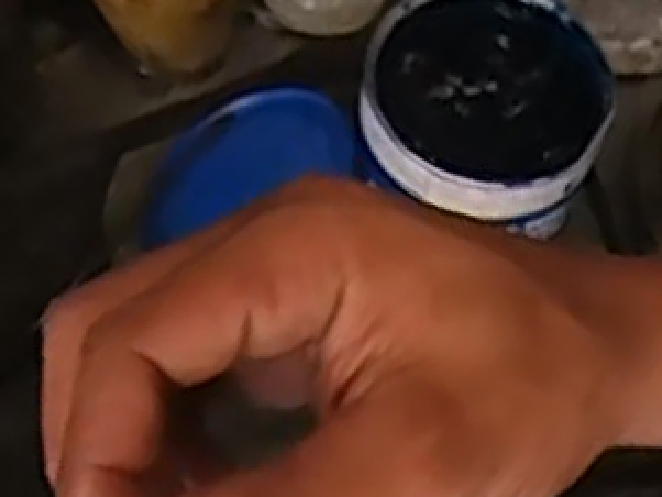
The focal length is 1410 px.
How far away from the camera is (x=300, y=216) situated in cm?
27.2

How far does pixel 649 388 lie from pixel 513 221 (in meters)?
0.277

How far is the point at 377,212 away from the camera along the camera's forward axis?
0.907 feet

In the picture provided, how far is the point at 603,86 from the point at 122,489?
36.6 cm

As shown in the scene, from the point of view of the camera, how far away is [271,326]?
270mm

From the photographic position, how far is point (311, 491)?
0.861 feet

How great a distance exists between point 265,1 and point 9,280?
0.600 ft

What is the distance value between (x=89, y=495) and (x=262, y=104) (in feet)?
1.268

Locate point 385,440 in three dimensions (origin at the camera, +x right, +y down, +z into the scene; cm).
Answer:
(1.0, 3.6, 26.8)

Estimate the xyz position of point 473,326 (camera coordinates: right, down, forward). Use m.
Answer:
(0.028, 0.015, 0.278)

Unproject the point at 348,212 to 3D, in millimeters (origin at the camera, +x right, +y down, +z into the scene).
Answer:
(3, -7, 274)

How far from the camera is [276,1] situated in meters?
0.677

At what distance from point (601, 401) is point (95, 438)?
103 millimetres

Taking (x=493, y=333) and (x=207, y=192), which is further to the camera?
(x=207, y=192)

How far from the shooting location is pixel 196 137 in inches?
24.92

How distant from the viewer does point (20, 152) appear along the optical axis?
25.53 inches

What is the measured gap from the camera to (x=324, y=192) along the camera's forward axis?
0.278 meters

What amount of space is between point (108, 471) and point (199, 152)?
1.238ft

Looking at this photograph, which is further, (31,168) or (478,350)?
(31,168)

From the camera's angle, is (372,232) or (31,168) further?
(31,168)

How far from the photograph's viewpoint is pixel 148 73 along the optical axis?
0.676m
